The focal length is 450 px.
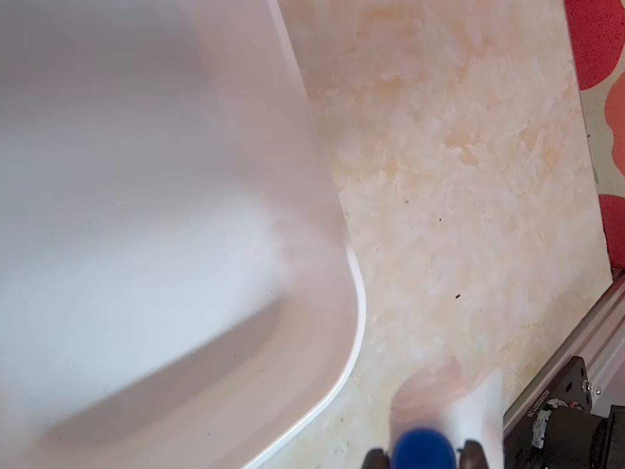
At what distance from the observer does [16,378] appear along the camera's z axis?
232 mm

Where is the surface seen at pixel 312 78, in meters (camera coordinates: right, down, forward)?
(0.002, -0.100, 0.312)

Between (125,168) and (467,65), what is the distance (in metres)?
0.302

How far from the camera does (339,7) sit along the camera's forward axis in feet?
1.062

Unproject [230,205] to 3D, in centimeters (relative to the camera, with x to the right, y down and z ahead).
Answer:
(-4.4, -1.6, 27.9)

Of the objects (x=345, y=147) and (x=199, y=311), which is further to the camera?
(x=345, y=147)

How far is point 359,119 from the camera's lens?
332mm

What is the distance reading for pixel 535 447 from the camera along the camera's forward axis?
1.408 ft

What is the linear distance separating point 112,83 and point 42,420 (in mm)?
150

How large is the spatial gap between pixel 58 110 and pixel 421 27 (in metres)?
0.269

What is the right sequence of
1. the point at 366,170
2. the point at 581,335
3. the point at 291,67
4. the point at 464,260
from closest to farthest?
the point at 291,67 < the point at 366,170 < the point at 464,260 < the point at 581,335

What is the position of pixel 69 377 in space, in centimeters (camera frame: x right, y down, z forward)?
(-10.8, 6.1, 24.1)

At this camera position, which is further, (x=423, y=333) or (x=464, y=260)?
(x=464, y=260)

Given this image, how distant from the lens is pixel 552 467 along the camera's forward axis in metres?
0.408

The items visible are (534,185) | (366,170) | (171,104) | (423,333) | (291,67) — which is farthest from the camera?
(534,185)

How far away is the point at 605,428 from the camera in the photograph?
0.395 metres

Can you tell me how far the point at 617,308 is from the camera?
0.565 metres

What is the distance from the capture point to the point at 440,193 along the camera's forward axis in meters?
0.378

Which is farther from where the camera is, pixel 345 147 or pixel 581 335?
pixel 581 335

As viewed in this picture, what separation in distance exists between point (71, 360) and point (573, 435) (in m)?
0.411

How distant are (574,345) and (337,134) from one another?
39.5 centimetres

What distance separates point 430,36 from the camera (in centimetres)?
37.3

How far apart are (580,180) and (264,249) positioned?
0.436 m
